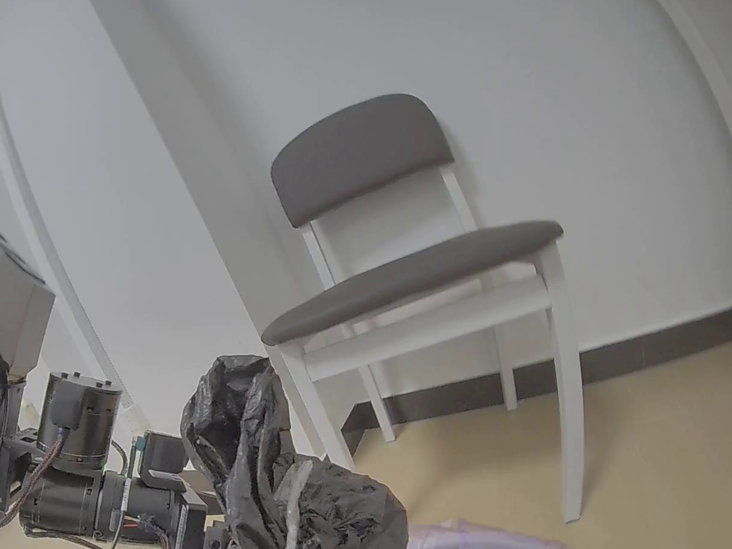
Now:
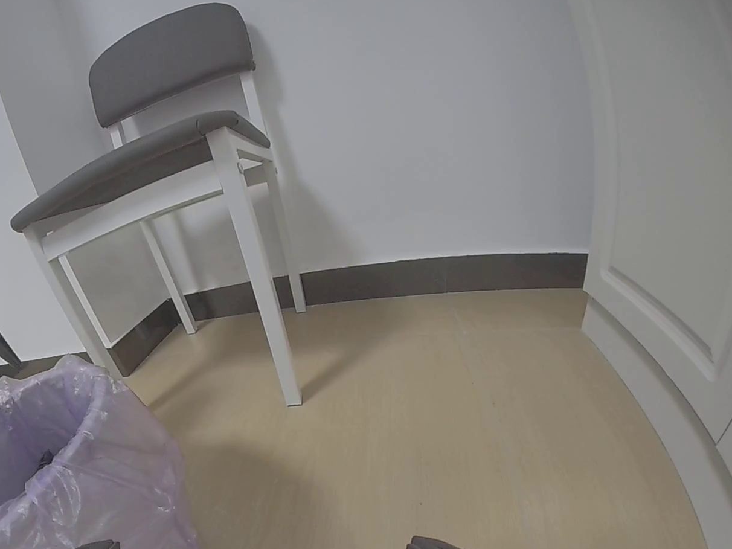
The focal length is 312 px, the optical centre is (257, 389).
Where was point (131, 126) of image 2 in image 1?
[322, 225]
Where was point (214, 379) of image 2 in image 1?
[457, 498]
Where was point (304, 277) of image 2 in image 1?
[516, 372]
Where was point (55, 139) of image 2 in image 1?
[244, 239]
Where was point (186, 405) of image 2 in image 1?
hidden
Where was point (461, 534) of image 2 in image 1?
out of view
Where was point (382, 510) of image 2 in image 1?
out of view
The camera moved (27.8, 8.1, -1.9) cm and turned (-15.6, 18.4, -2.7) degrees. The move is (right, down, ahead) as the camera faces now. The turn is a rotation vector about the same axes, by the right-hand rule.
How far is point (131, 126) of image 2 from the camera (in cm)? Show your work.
Same point in image 1: (322, 225)
Lens distortion: too large to triangulate
Depth by eye ≈ 62.5 cm
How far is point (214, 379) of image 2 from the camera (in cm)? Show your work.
Same point in image 1: (457, 498)
Lens distortion: too large to triangulate
Depth by eye ≈ 66.4 cm
